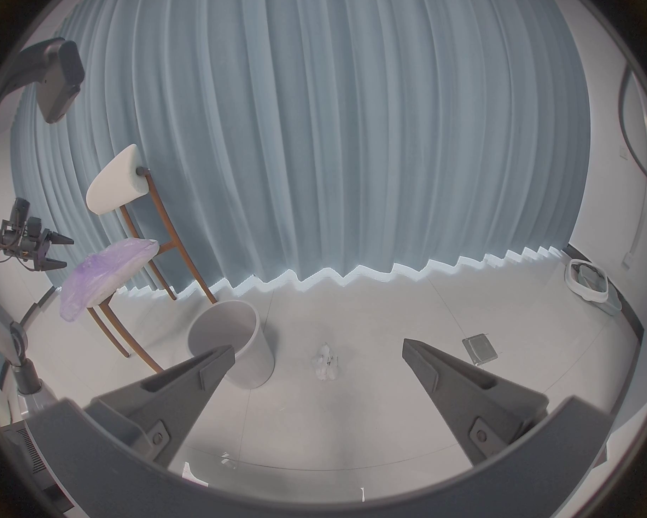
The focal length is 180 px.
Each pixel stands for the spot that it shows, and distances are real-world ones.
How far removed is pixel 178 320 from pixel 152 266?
0.320 meters

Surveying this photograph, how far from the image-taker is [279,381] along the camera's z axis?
0.524 meters

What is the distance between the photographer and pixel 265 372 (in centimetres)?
50.0

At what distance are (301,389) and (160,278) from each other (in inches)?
36.78

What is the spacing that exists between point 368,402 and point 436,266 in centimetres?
80.9

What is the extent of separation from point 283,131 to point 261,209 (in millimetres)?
327

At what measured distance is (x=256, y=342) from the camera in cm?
42.8

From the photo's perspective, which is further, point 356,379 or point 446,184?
point 446,184

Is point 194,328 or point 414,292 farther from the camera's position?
point 414,292

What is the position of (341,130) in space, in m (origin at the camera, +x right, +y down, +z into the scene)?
(0.062, -0.428, 0.536)

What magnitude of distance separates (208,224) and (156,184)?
0.310 metres

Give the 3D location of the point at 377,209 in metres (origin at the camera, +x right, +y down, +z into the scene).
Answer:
(0.232, -0.210, 0.759)

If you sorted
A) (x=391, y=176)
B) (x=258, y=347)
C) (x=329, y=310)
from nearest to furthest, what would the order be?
1. (x=258, y=347)
2. (x=391, y=176)
3. (x=329, y=310)

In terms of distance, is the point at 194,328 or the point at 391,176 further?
the point at 391,176

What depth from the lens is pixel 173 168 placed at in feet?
1.993

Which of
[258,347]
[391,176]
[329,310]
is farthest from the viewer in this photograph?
[329,310]

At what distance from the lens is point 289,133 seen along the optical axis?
0.560 m

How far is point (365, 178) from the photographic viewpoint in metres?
0.703

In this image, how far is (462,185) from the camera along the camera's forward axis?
2.215ft

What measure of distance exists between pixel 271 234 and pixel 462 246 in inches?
39.97

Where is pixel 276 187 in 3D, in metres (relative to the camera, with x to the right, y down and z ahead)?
(-0.189, -0.290, 0.701)

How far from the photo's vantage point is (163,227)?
0.760 m

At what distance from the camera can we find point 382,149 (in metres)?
0.602
